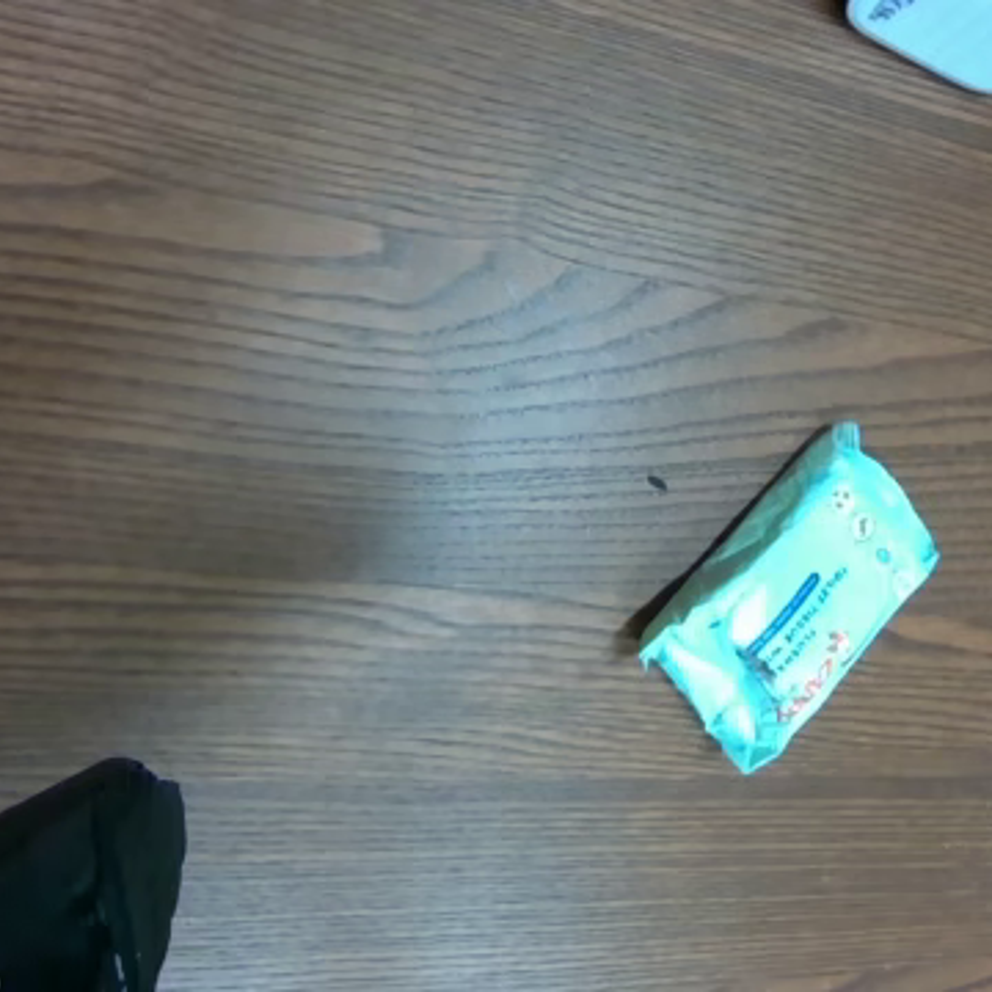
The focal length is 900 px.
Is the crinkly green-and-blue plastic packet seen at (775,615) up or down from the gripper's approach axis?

Down.

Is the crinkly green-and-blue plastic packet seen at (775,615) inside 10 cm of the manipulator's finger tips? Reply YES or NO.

NO.

